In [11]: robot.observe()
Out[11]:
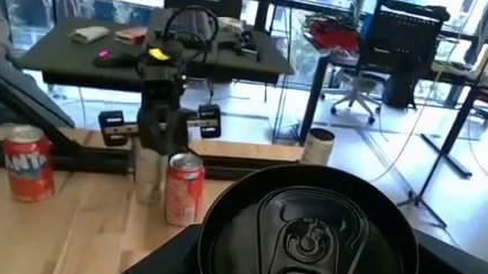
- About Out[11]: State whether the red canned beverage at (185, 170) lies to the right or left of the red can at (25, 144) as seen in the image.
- Right.
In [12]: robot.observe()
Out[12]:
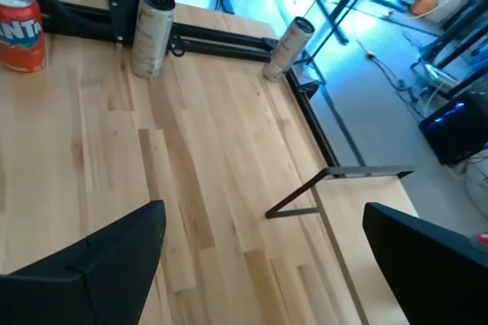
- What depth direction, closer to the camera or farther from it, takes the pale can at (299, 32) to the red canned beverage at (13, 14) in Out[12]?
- Closer.
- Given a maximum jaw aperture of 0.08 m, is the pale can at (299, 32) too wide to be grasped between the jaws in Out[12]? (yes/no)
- No.
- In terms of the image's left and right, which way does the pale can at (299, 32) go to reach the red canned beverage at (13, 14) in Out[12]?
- Left.
